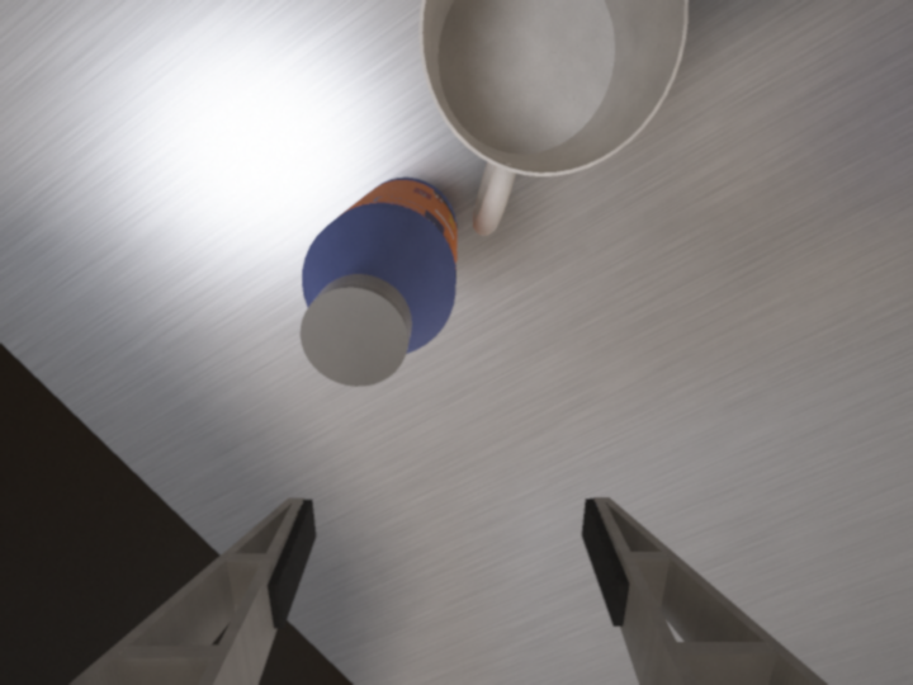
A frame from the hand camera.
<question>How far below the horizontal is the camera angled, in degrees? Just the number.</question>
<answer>66</answer>
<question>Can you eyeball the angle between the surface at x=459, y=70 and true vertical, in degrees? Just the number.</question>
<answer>90</answer>
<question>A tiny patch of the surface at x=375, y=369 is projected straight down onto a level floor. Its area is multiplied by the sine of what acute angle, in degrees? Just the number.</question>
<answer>90</answer>
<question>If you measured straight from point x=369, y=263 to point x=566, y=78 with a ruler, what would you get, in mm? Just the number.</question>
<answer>165</answer>
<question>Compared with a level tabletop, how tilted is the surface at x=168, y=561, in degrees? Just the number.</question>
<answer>90</answer>
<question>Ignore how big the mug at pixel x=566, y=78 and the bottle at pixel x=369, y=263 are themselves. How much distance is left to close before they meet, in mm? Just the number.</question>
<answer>9</answer>
